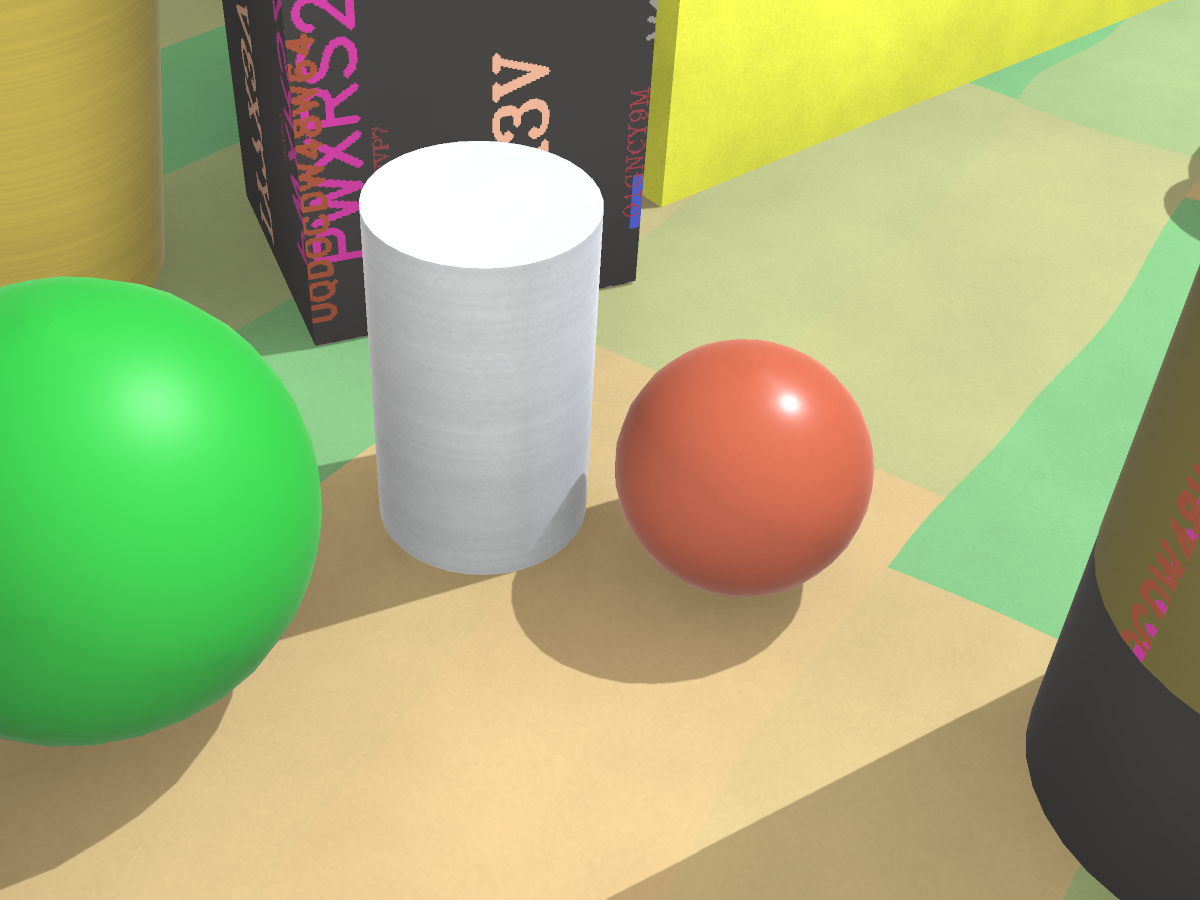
Query: Out of point 316,483 and the ball near 140,510, which one is the farther away?
Result: point 316,483
Query: From this vantage point, how far off is the cylinder near 481,350?
Result: approximately 0.217m
Query: Measure the straight-line distance from the cylinder near 481,350 to the ball near 140,510.
Result: approximately 0.059m
Query: I want to know how far point 1144,889 is from the camera.
Result: approximately 0.202m
Query: Which of point 237,148 and point 100,317 is at the front, depth-wise?
Result: point 100,317
Query: How far does the camera sit from point 266,9?
Result: approximately 0.261m
Query: Any idea how far point 266,9 is from point 3,367?
Result: approximately 0.107m
Query: Need depth of point 405,2 from the camera.
Result: approximately 0.256m
